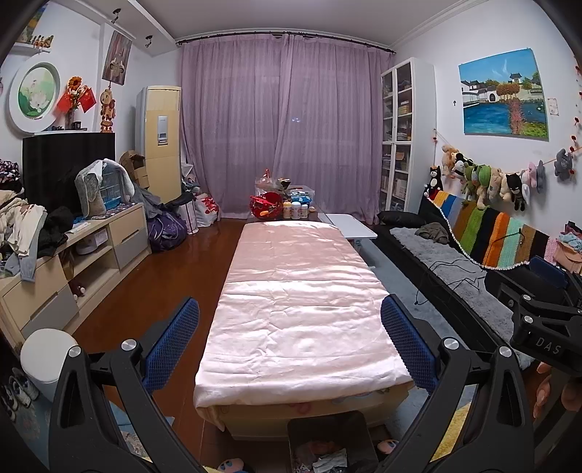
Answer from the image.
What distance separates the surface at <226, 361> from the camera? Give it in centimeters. 41.5
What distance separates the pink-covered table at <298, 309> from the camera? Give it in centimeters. 59.9
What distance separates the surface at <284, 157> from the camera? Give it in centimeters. 252.6
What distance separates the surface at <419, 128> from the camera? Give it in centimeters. 177.8
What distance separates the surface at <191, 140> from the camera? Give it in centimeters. 236.6
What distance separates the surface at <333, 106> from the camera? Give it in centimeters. 234.9
